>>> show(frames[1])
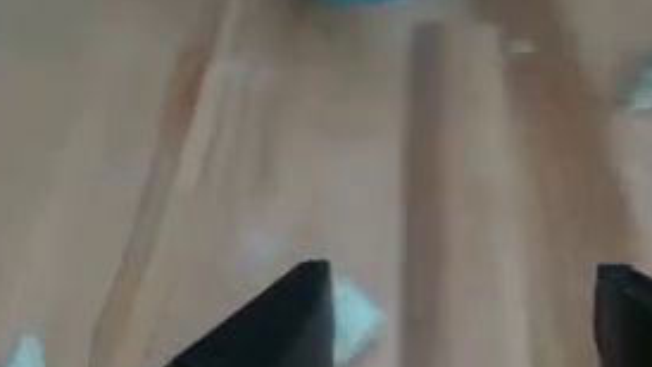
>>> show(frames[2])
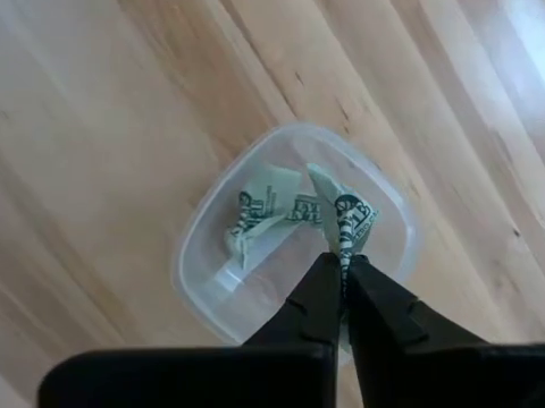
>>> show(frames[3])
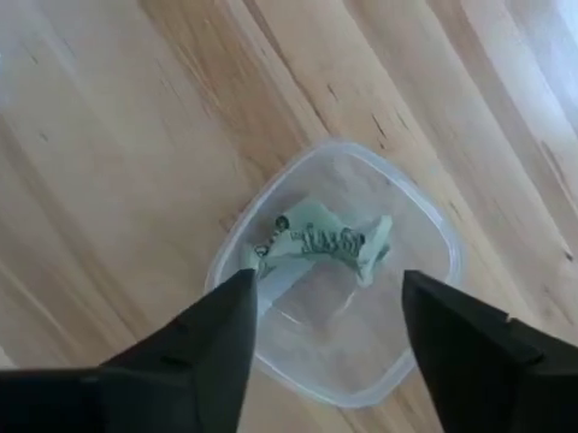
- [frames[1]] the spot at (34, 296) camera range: 10.5 inches.
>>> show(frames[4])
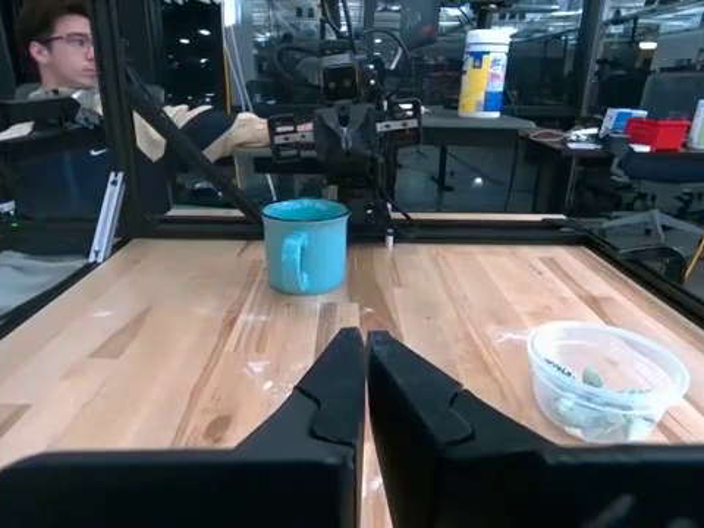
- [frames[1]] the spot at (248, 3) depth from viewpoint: 15.0 inches.
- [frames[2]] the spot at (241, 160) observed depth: 7.4 inches.
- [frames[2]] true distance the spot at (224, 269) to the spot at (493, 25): 9.0 inches.
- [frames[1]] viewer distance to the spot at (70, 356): 9.9 inches.
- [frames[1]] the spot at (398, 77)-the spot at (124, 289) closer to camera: The spot at (124, 289).
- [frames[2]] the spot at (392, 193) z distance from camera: 8.2 inches.
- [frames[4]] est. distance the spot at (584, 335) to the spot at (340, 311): 9.6 inches.
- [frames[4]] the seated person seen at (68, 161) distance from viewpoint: 31.0 inches.
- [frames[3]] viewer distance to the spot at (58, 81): 6.8 inches.
